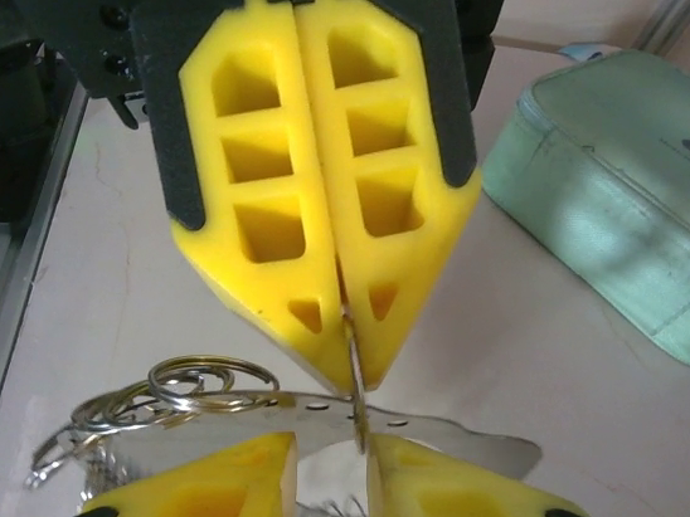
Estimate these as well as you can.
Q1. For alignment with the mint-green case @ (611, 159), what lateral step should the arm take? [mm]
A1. right: 204 millimetres

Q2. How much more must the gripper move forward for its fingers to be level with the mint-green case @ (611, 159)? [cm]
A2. around 29.4 centimetres

